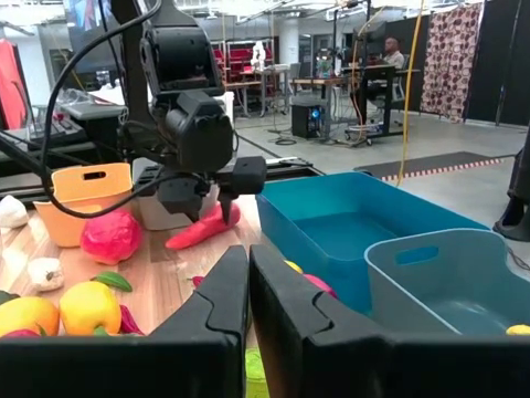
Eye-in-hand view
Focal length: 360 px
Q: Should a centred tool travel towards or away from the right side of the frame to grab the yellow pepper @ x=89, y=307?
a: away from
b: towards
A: a
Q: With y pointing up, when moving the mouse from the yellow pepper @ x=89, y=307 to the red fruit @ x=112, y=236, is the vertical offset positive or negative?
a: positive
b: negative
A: a
